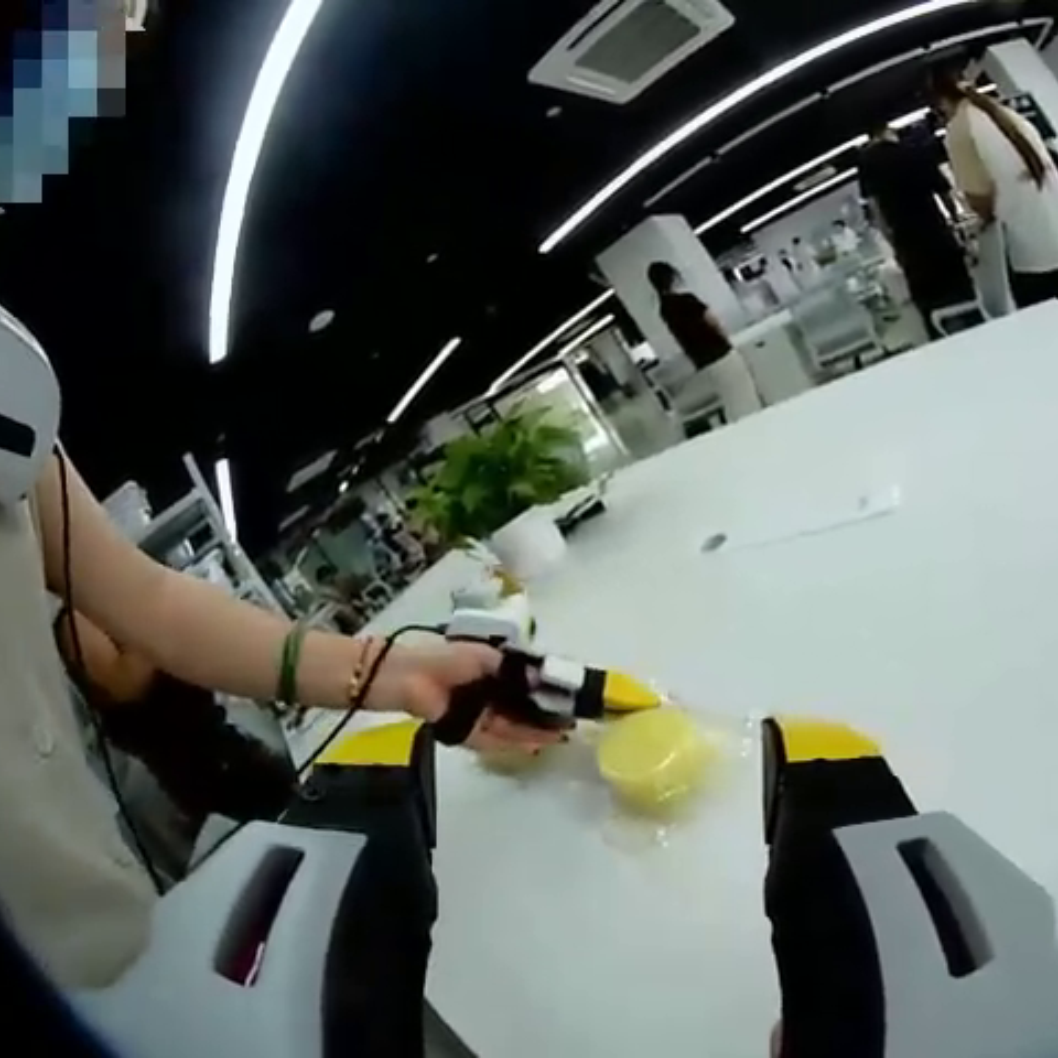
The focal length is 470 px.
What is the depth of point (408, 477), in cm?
601.7
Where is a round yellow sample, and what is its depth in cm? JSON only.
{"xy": [655, 754], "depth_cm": 29.3}
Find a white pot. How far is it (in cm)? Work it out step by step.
Location: (530, 545)
Edges: (504, 563), (557, 528)
Size in pixels = sqrt((557 - 504)^2 + (563 - 528)^2) = 64 px
Physical size ≈ 13.3 cm
Depth = focal length * physical size / size in pixels = 470 * 13.3 / 64 = 97.7 cm
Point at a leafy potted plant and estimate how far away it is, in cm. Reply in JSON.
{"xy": [499, 474], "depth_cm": 87.8}
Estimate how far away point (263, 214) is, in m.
1.609
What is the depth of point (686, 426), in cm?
381.7
